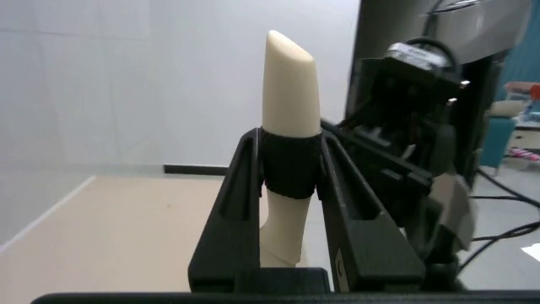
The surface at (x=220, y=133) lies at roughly 1.78 meters from the camera.
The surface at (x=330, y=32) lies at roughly 1.67 meters from the camera.
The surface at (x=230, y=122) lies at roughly 1.77 meters from the camera.
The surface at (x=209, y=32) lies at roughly 1.53 meters from the camera.
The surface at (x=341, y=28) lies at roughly 1.67 meters from the camera.
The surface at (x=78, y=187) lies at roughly 0.75 meters from the camera.
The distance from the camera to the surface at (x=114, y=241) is 0.56 meters.
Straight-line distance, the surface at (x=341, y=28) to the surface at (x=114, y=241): 1.65 meters.
